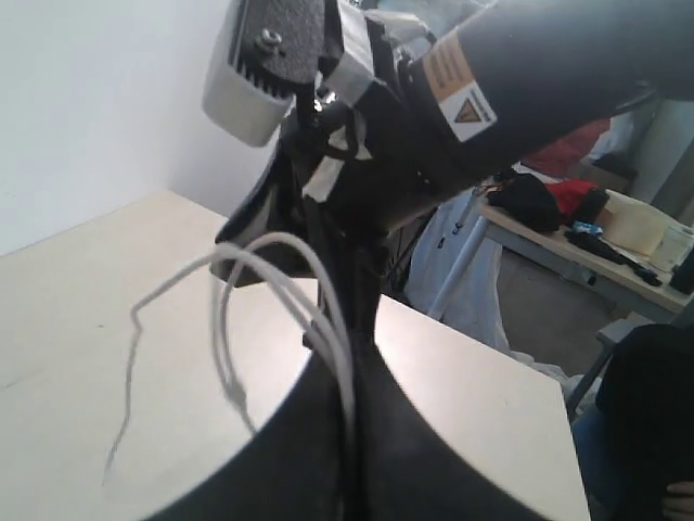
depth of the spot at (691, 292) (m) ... 1.606
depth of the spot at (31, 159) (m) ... 0.572
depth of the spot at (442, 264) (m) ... 2.278
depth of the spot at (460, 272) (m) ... 2.023
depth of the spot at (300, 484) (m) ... 0.065
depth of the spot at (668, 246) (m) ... 1.765
